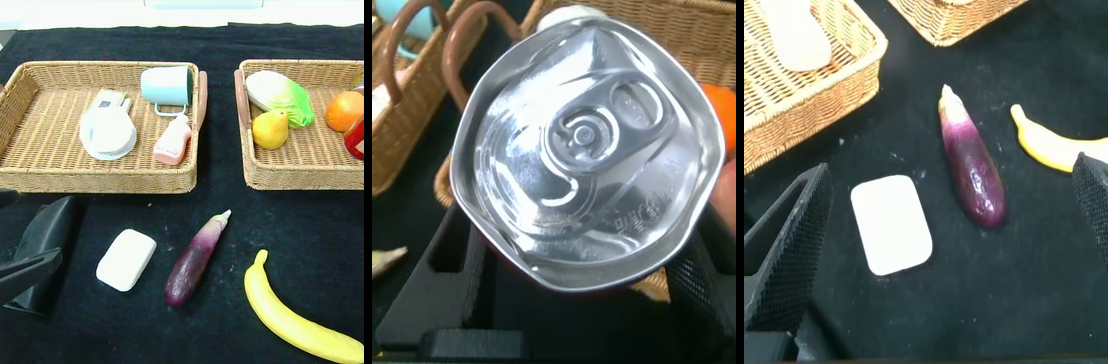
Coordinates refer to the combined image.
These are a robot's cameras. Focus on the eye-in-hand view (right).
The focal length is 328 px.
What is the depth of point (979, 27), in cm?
44.6
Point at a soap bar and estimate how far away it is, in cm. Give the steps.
Location: (892, 224)
Opposite edges: (879, 178), (905, 269)
Size in the image = sqrt((905 - 879)^2 + (269 - 178)^2) = 95 px
Real size ≈ 8.7 cm
Depth = focal length * real size / size in the image = 328 * 8.7 / 95 = 30.0 cm
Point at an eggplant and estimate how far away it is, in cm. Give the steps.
Location: (973, 173)
Opposite edges: (948, 162), (987, 149)
Size in the image = sqrt((987 - 948)^2 + (162 - 149)^2) = 41 px
Real size ≈ 4.1 cm
Depth = focal length * real size / size in the image = 328 * 4.1 / 41 = 32.8 cm
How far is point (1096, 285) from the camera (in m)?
0.34
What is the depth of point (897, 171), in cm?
33.8
